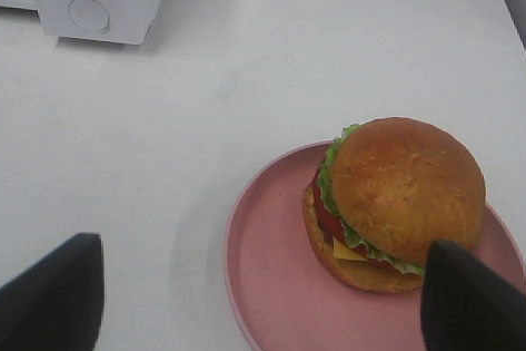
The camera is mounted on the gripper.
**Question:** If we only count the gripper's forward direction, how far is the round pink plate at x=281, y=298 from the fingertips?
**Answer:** 201mm

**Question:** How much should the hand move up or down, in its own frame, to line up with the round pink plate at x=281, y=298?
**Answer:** down by 160mm

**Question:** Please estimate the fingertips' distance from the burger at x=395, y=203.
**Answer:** 219mm

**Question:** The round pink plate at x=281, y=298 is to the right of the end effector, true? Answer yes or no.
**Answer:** yes

